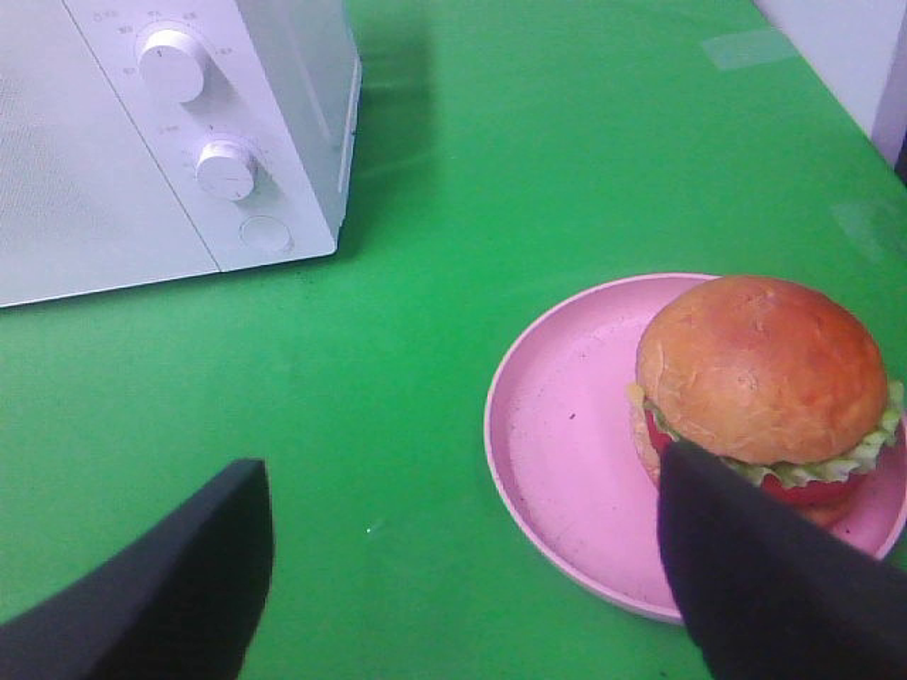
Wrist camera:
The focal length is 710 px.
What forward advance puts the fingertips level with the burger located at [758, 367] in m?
About 0.157 metres

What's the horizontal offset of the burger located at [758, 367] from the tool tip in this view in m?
Right: 0.126 metres

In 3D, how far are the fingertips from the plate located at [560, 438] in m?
About 0.280 metres

